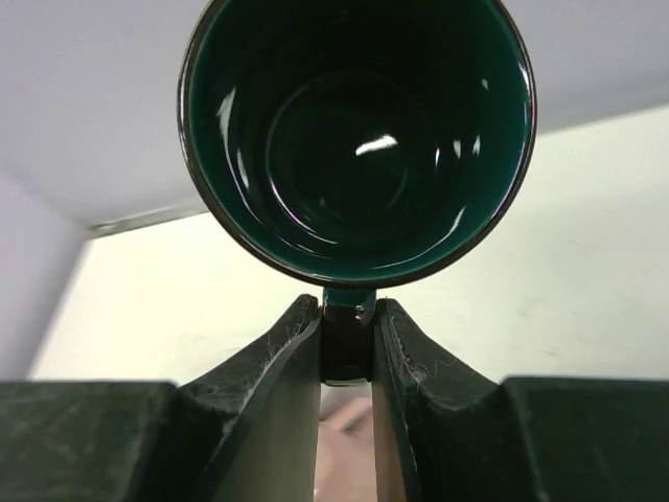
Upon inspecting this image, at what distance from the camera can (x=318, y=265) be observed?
0.412ft

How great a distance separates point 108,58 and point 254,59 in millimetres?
558

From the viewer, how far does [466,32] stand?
0.124 metres

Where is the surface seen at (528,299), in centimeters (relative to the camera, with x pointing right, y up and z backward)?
(20.4, -5.1, -46.8)

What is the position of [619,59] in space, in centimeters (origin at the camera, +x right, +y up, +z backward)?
(33.2, 22.4, -50.8)

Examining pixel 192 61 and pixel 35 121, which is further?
pixel 35 121

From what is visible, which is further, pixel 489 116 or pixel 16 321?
pixel 16 321

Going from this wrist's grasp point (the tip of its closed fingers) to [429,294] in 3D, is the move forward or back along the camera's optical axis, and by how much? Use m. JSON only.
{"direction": "forward", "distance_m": 0.372}

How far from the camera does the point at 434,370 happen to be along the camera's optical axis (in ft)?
0.276

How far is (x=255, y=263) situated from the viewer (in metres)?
0.671

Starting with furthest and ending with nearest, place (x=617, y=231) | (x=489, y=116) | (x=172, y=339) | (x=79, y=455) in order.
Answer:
1. (x=172, y=339)
2. (x=617, y=231)
3. (x=489, y=116)
4. (x=79, y=455)

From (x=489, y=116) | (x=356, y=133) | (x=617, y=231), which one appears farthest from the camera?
(x=617, y=231)

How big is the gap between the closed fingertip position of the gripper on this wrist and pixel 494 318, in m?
0.368

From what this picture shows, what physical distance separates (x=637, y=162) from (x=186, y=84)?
54.0 cm

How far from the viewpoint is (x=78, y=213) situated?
90.4 cm

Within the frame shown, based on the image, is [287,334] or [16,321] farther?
[16,321]

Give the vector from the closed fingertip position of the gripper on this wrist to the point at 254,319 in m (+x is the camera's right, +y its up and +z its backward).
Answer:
(-0.110, -0.074, -0.466)

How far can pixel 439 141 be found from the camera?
145mm

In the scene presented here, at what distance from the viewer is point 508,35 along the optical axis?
117mm

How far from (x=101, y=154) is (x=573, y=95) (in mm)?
706

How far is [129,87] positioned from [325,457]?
1.772 feet

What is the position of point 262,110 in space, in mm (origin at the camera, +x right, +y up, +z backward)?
(-22, 44, -142)

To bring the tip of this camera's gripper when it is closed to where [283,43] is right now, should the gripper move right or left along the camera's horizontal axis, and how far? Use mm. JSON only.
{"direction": "left", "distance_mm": 19}

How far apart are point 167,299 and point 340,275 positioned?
0.649 m

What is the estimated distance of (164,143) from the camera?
0.710m

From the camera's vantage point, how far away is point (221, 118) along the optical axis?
12.9cm

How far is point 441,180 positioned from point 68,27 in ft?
1.960
